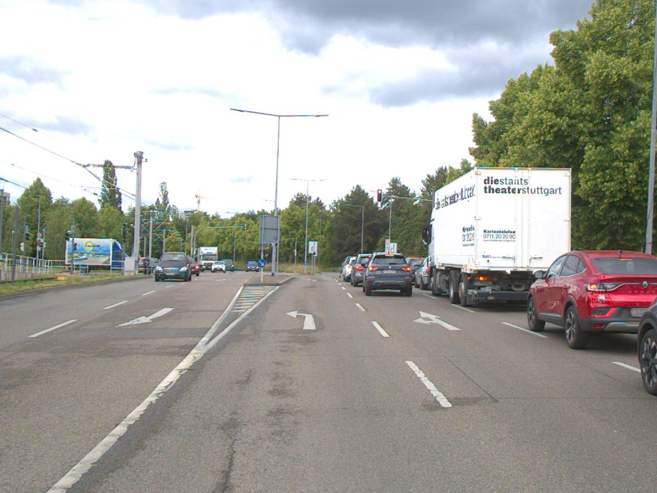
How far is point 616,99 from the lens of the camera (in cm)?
2734

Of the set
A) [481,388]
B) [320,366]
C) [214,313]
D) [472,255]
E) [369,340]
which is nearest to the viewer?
[481,388]

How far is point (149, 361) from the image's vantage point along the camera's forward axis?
9925 millimetres

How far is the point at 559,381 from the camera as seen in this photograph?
860 centimetres

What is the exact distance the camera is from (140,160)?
49.3 meters

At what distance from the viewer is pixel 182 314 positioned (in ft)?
57.7

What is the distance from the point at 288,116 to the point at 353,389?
4619 cm

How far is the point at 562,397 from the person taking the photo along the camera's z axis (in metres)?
7.63

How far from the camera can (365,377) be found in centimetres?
889

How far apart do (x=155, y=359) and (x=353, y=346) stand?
313 centimetres

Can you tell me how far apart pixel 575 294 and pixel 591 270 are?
440 millimetres

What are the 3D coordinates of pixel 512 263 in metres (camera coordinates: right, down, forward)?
(4.86, 0.43, 19.08)

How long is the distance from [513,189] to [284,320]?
7165 mm

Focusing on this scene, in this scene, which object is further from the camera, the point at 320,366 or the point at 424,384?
the point at 320,366

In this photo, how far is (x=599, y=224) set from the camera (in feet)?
96.6

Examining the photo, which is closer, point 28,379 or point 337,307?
point 28,379

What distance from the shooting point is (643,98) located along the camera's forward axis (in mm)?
26687

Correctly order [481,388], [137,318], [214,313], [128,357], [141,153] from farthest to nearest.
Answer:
1. [141,153]
2. [214,313]
3. [137,318]
4. [128,357]
5. [481,388]

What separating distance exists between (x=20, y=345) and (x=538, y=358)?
25.8 feet

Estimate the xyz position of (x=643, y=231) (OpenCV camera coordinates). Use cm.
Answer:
(1193, -55, 2723)

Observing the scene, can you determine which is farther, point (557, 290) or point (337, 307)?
point (337, 307)

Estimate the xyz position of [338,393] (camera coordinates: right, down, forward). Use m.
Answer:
(0.11, 1.50, 7.73)

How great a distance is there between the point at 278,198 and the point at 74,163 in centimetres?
1392
